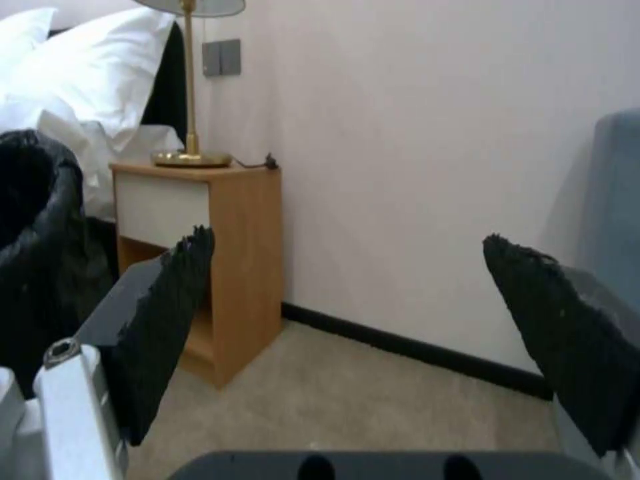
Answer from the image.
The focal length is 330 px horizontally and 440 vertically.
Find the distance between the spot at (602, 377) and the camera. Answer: 7.5 cm
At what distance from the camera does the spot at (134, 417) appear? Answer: 7.6 cm
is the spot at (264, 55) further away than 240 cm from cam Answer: no
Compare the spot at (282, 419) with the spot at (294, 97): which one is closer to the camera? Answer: the spot at (282, 419)
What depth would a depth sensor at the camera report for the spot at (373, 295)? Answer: 107.0 cm
